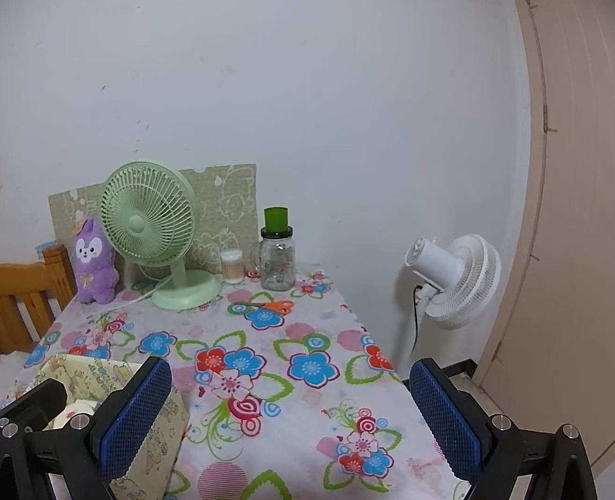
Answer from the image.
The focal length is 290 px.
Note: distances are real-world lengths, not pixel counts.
Checking: how far is the spot at pixel [180, 274] from the spot at pixel [421, 468]?

Just about 60.1 cm.

Checking: how far is the spot at pixel [123, 161] from the spot at pixel [428, 387]?

Just about 76.1 cm.

Checking: how far is the spot at pixel [231, 343] from the spot at pixel [441, 484]?

Just about 40.1 cm.

Where along the depth axis is the spot at pixel [441, 484], counting from the camera?

Its depth is about 21.9 cm.

Could you estimate how far the spot at pixel [123, 161] is from the camera?

Its depth is about 59.1 cm.

Need depth of the spot at pixel [428, 387] from the camera.

The spot at pixel [428, 387] sits about 9.1 cm away.

So how far away from us is the spot at pixel [108, 78] in this picture?

It's 49.8 cm away.

Is the spot at pixel [421, 468] less than 18 cm from the camera? Answer yes or no.

No.

